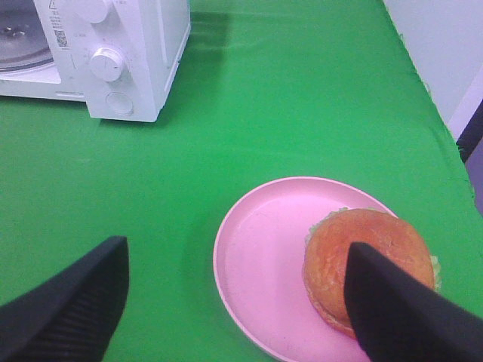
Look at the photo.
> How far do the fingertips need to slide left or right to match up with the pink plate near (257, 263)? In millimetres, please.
21 right
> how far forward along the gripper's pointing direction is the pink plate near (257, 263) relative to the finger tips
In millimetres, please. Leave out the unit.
221
